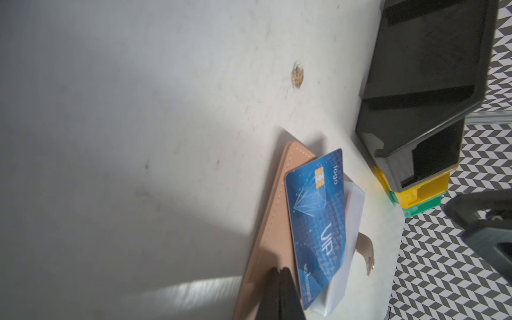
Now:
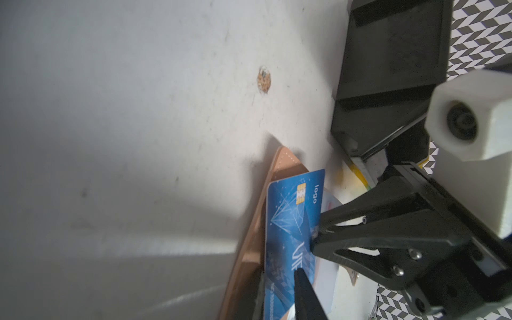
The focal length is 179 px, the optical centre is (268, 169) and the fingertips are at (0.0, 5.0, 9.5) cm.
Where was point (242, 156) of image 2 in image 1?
[273, 147]
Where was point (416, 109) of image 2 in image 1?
[450, 111]
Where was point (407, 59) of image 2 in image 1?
[441, 59]
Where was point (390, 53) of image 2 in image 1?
[423, 52]
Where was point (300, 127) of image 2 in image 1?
[326, 123]
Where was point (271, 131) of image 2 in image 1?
[300, 125]
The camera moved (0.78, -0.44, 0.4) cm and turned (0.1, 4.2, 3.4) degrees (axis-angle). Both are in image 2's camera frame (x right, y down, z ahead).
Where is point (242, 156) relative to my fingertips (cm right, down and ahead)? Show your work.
Same point in image 1: (273, 147)
Lens distortion: small
Without the rotation = (273, 147) rotated by (-0.1, -4.2, -3.4) degrees = (259, 147)
Disparity in x = 259 - 242 = 17 px
Pixels from centre = 259 - 268 = -9 px
Depth = (focal length * move right - pixels from centre * move ahead) / disparity = (179 * 0.78 - (-9) * 0.4) / 17 = (139.62 - (-3.6)) / 17 = 143.22 / 17 = 8.4 cm
Right of the camera = (x - centre x) * depth / focal length = (242 - 268) * 8.4 / 179 = -1.2 cm
Down from the camera = (y - centre y) * depth / focal length = (156 - 169) * 8.4 / 179 = -0.6 cm
From the fingertips = (right, down, depth) - fingertips = (-1.2, -0.6, 8.4) - (0.0, 5.0, 9.5) = (-1.2, -5.6, -1.1) cm
Would the fingertips close on that exact spot? no
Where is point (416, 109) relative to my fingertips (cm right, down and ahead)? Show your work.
Same point in image 1: (450, 111)
Lens distortion: small
Without the rotation = (450, 111) rotated by (-0.1, -4.2, -3.4) degrees = (422, 106)
Disparity in x = 422 - 416 = 6 px, too small to triangulate
Estimated depth ≈ 13.0 cm
Right of the camera ≈ 10.7 cm
Down from the camera ≈ -4.2 cm
From the fingertips = (right, down, depth) - fingertips = (10.7, -4.2, 13.0) - (0.0, 5.0, 9.5) = (10.7, -9.2, 3.5) cm
Would the fingertips close on that exact spot? no
